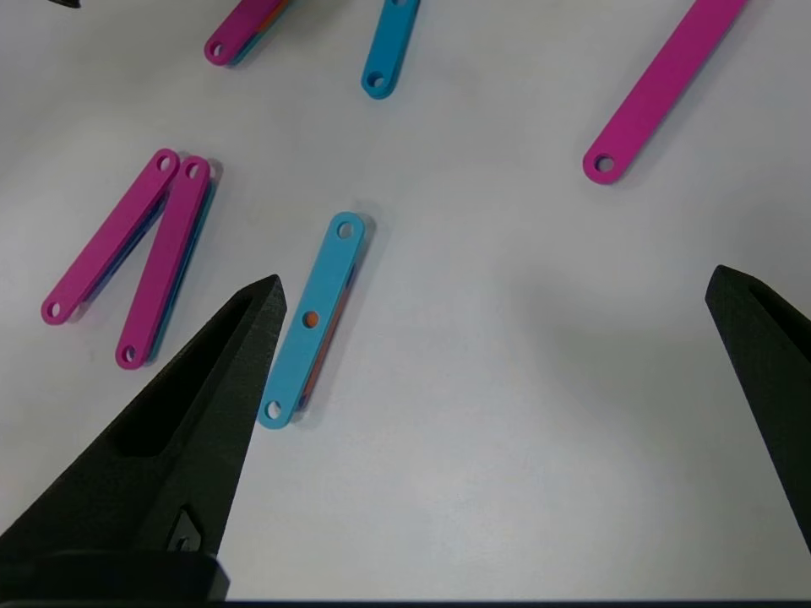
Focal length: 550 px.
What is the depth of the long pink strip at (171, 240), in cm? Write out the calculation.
Actual size ≈ 12.8 cm
Endpoints: (127, 368), (200, 157)
Apparent size = sqrt((200 - 127)^2 + (368 - 157)^2) = 223 px
Depth = focal length * actual size / apparent size = 550 * 12.8 / 223 = 31.6 cm
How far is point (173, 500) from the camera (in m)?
0.074
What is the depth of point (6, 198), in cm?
36.9
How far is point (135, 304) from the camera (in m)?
0.315
